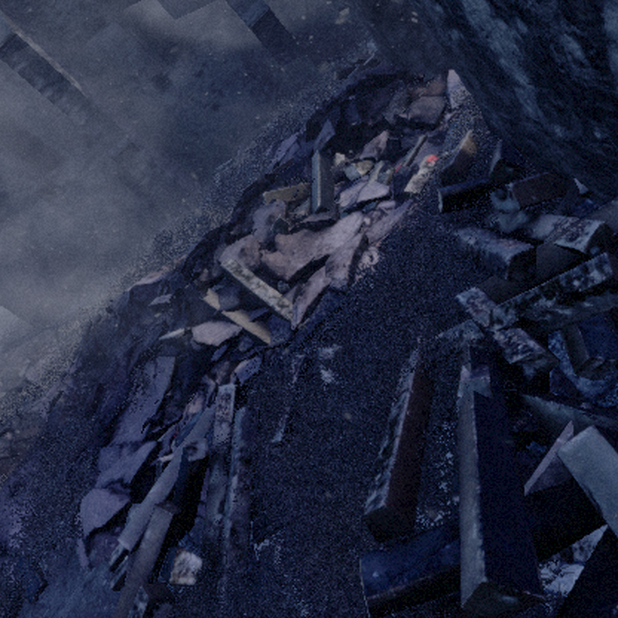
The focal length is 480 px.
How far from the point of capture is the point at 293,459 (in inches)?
142

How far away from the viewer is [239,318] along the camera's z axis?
18.1 ft

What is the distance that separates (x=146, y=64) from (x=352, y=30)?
517cm

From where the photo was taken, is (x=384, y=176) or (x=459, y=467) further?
(x=384, y=176)

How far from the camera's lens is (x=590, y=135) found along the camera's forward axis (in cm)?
225

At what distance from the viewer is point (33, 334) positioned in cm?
1357

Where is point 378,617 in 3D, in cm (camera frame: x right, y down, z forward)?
(32, 135, 221)

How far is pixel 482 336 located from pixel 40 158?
13.2 m

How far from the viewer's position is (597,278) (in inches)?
88.9

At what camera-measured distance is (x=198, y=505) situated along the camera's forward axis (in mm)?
4401

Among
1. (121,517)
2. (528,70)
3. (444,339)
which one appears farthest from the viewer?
(121,517)

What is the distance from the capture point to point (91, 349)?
789 cm

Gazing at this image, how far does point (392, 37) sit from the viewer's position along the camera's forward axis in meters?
6.11

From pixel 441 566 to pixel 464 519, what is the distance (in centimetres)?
22

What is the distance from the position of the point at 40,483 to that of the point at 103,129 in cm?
782

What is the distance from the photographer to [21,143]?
12405 mm

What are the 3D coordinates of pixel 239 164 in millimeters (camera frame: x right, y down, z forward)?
(-1561, -3405, 11004)

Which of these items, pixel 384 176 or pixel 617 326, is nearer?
pixel 617 326

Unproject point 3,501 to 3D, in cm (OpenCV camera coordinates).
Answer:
(-389, 244, 681)

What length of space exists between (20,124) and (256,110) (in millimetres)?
5774

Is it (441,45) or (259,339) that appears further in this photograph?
(259,339)

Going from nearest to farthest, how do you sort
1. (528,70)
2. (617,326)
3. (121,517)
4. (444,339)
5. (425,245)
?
1. (528,70)
2. (617,326)
3. (444,339)
4. (425,245)
5. (121,517)

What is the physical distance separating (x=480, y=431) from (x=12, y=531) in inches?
247
